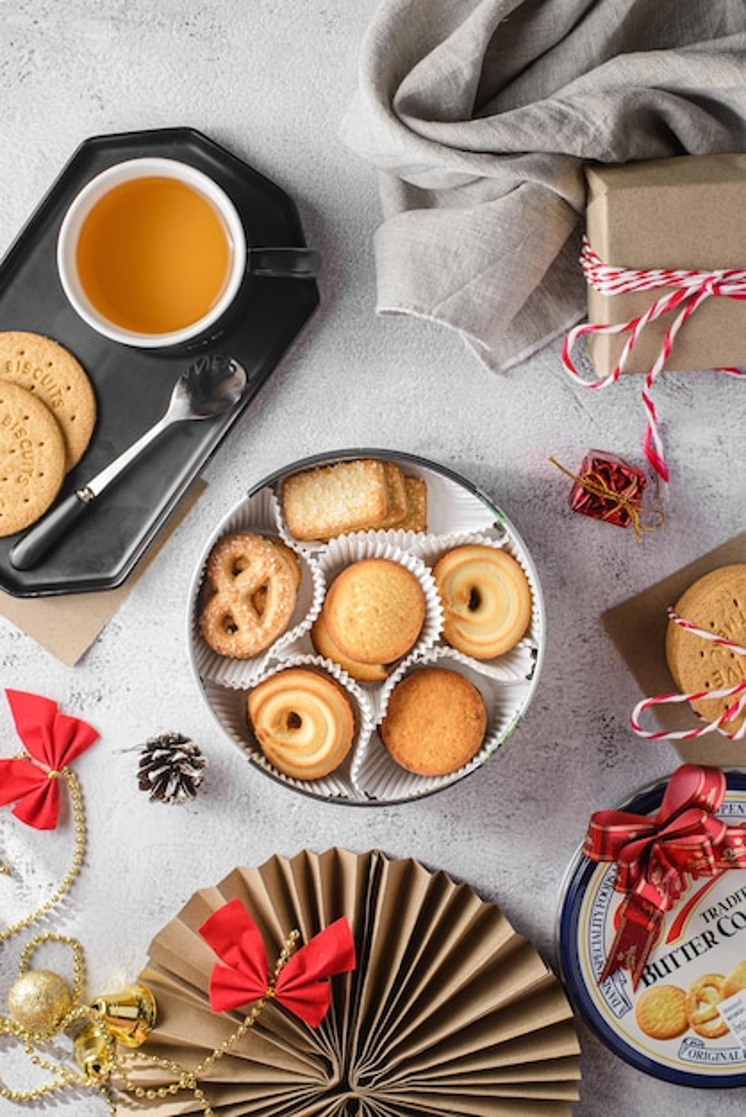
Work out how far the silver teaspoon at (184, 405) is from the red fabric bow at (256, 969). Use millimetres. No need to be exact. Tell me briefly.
Best guess: 272 mm.
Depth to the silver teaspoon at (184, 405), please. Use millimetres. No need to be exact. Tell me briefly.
The depth is 836 mm.
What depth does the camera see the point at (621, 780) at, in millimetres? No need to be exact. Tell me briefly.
That's 880 mm.
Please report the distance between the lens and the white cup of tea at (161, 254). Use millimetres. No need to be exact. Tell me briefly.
It's roughly 823 mm from the lens.
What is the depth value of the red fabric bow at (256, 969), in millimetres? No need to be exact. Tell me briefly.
828 mm.
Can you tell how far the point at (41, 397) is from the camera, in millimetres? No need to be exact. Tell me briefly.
Estimated at 847 mm.
